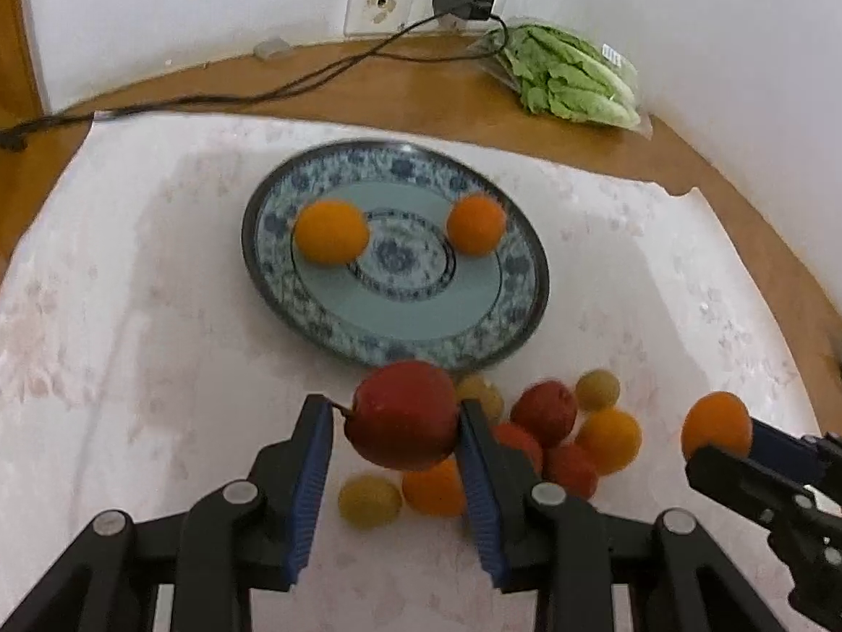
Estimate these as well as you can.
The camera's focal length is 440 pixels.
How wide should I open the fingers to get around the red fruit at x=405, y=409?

Best guess: 0.027 metres.

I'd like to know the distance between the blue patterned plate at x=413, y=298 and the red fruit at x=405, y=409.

~0.134 metres

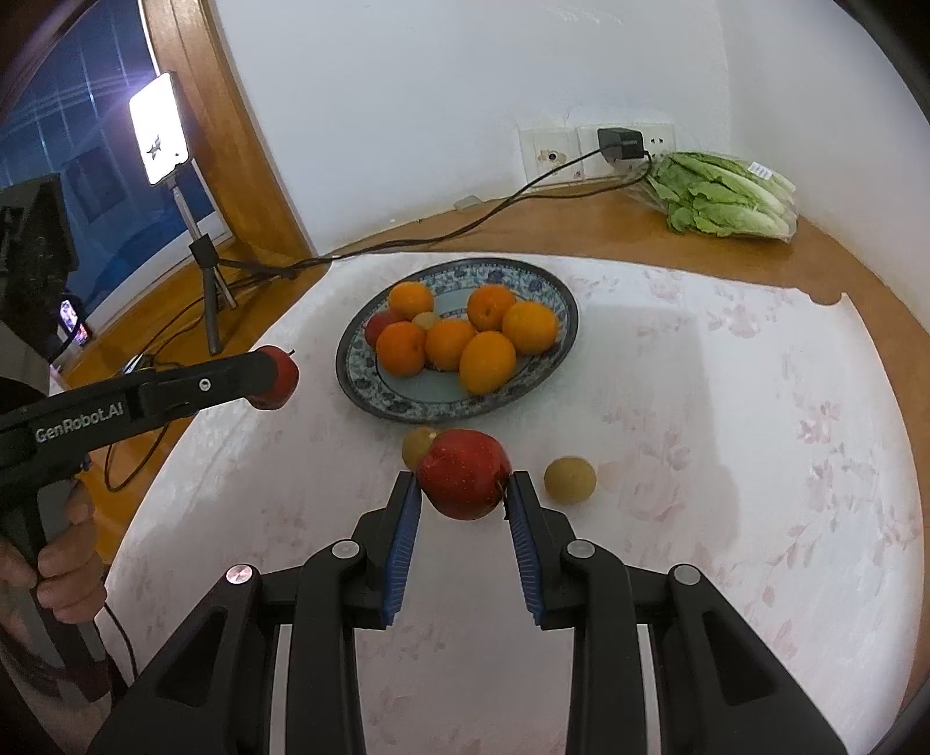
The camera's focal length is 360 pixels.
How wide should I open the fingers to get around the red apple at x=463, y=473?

Best guess: 0.028 metres.

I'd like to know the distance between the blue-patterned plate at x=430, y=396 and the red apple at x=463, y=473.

~0.123 metres

